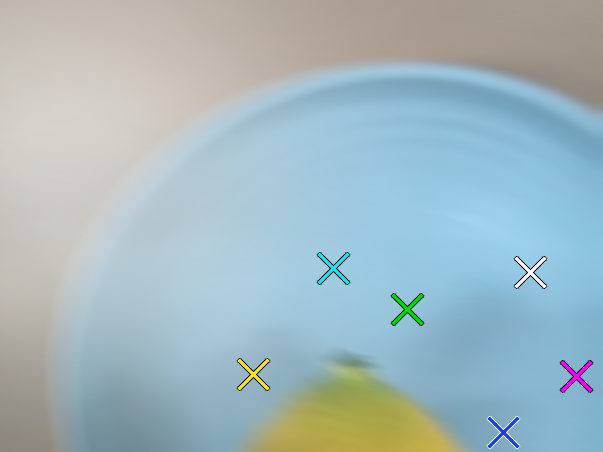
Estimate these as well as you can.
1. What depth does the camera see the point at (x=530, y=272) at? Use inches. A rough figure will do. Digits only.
7
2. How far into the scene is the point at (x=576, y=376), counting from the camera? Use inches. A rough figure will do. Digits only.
7
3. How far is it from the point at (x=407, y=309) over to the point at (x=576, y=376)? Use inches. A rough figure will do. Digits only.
2
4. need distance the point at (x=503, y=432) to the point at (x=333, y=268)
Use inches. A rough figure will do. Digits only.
3
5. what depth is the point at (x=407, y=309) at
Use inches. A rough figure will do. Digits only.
8
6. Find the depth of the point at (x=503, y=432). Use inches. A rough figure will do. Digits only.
8
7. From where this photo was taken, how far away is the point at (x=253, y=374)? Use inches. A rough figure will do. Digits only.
8
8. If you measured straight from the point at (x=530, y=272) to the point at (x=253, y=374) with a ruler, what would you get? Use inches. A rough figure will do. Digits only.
3
